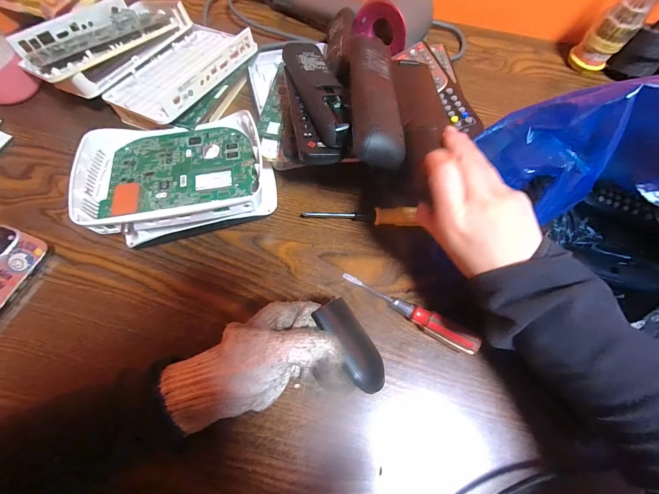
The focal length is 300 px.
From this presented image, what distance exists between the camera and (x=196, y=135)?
0.343m

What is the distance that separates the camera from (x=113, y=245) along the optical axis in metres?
0.325

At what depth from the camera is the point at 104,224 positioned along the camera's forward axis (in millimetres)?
282

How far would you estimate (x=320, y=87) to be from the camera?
283 mm

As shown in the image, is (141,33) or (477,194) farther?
(141,33)

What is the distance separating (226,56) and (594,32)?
0.497 meters

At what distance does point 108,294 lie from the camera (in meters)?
0.311

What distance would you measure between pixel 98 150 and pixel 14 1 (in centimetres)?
28.9

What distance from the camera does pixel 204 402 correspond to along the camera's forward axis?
21.4 centimetres

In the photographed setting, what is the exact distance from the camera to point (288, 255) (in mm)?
327

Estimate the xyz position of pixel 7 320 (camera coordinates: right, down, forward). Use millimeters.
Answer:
(-323, 74, 297)

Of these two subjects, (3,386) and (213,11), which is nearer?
(3,386)

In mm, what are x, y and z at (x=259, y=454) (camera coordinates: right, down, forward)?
(-61, 181, 259)

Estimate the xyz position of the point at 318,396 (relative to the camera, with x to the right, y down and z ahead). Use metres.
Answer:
(-0.010, 0.139, 0.277)

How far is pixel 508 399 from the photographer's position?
0.907 ft

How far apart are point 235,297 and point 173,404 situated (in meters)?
0.120

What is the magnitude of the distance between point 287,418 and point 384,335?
0.390 ft

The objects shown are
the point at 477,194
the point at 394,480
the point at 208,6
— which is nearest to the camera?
the point at 477,194

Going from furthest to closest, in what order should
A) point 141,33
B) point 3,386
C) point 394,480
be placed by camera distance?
1. point 141,33
2. point 3,386
3. point 394,480

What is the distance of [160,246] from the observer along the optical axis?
0.326m

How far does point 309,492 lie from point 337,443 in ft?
0.140

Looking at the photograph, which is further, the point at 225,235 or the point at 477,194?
the point at 225,235

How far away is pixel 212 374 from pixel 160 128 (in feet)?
0.988
